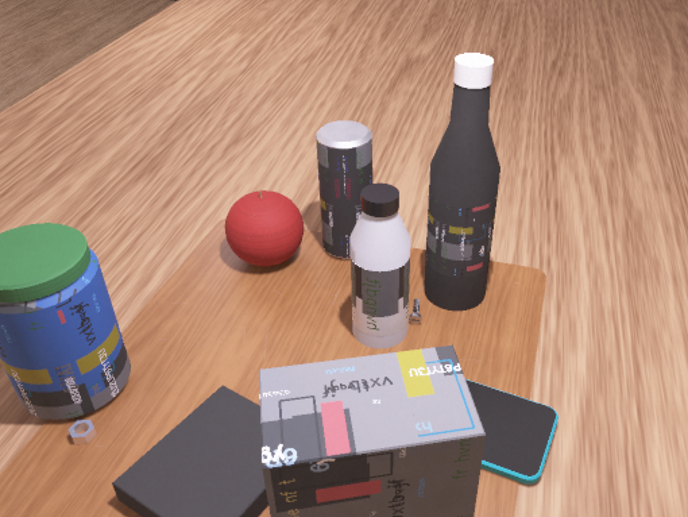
Query: How far away from the viewer does the jar at (49, 319) sit? Use meters. Just the number.
Result: 0.481
Query: What is the depth value of the nut at (82, 427)? Use meters. Just the number.
Result: 0.532
Query: Let me know the depth of the box at (370, 487). Use meters. Just the number.
Result: 0.318
Query: Find the distance between the bottle at (463, 193) and the box at (370, 487). Use meters. Just the number.
Result: 0.295
Query: Depth-wise, how much farther is the bottle at (463, 193) than pixel (139, 497)? Use meters. Just the number.
Result: 0.089
Query: So how far is the nut at (82, 427) from the jar at (49, 319)? Use meters. Just the number.
Result: 0.101
